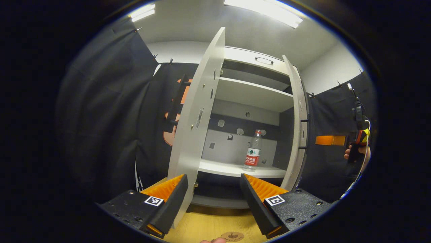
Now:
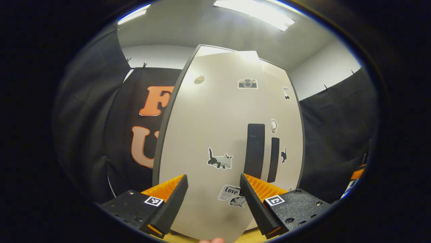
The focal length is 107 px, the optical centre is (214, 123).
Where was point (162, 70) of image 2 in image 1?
[188, 65]
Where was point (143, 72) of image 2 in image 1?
[171, 66]
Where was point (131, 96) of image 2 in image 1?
[162, 88]
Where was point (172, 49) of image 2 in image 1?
[195, 46]
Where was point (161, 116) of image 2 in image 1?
hidden
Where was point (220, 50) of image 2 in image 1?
[240, 51]
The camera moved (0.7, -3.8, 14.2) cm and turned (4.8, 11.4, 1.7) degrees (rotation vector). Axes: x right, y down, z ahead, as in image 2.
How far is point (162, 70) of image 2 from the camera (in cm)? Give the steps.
In image 1: (188, 65)
Lens distortion: too large to triangulate
Estimated depth: about 82.7 cm
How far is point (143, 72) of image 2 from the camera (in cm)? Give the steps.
In image 1: (171, 66)
Lens distortion: too large to triangulate
Estimated depth: about 77.6 cm
